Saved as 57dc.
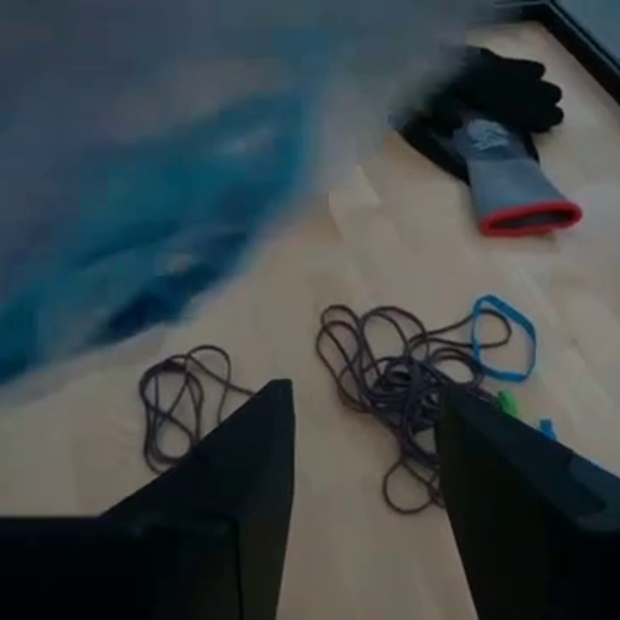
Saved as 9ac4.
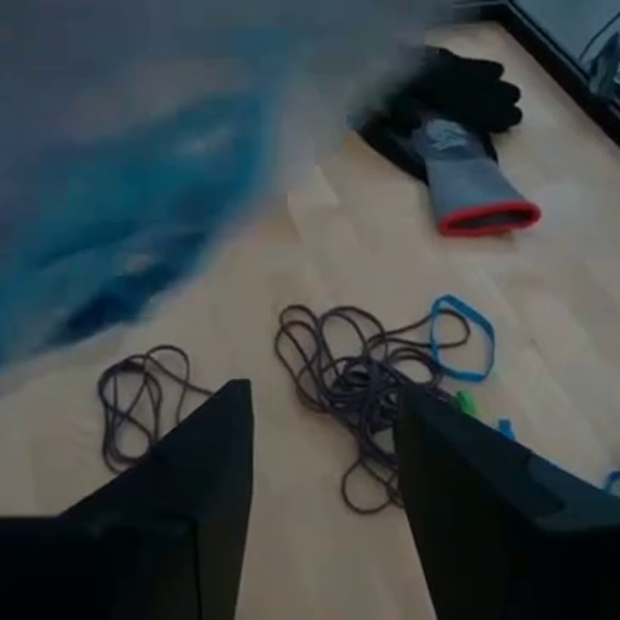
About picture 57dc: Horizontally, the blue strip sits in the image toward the right.
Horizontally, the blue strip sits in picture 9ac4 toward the right.
